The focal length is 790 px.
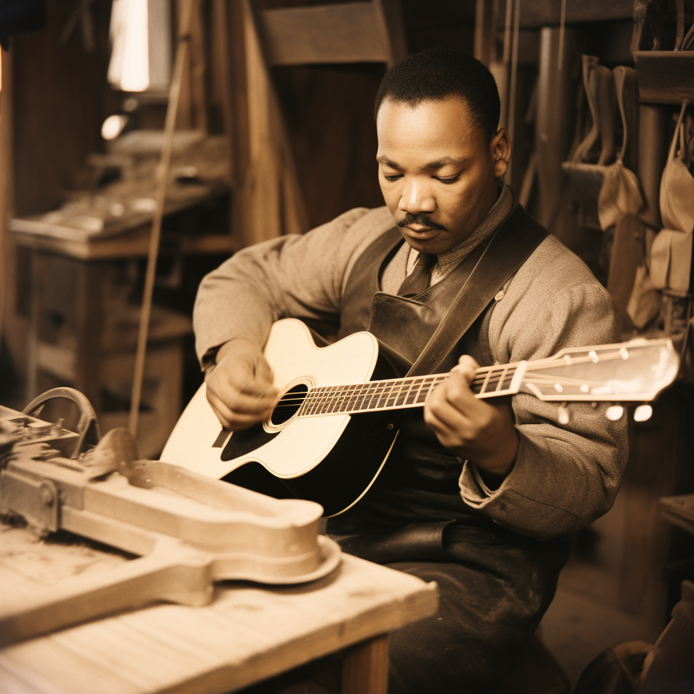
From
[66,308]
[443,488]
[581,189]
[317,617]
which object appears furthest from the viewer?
[66,308]

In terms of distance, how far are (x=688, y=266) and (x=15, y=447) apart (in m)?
1.32

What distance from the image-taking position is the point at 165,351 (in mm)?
3410

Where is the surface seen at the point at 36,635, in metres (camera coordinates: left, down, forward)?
(0.32, 0.29, 0.81)

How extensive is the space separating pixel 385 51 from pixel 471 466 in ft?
4.08

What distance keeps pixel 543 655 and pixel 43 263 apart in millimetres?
2691

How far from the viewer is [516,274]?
136 centimetres

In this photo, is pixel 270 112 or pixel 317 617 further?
pixel 270 112

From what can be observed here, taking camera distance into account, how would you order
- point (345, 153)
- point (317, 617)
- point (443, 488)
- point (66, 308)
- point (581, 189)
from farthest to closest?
point (66, 308) → point (345, 153) → point (581, 189) → point (443, 488) → point (317, 617)

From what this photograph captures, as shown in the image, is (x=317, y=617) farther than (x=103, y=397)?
No

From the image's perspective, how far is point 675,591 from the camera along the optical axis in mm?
1980

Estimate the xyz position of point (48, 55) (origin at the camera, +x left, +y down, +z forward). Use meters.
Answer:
(1.53, -1.49, 4.05)

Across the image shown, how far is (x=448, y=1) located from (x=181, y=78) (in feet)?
7.59

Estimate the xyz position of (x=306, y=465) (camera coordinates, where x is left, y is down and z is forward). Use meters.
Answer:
(0.07, 0.20, 1.30)

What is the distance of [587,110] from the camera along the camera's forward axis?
185 centimetres

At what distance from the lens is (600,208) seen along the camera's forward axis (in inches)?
70.9

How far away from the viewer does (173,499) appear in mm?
1020

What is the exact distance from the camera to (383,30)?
1.99 m

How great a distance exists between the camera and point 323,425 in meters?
1.33

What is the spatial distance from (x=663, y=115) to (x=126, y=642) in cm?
142

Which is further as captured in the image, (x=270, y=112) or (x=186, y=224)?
(x=186, y=224)

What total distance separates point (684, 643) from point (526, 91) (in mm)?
1329

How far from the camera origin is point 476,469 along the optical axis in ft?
3.84
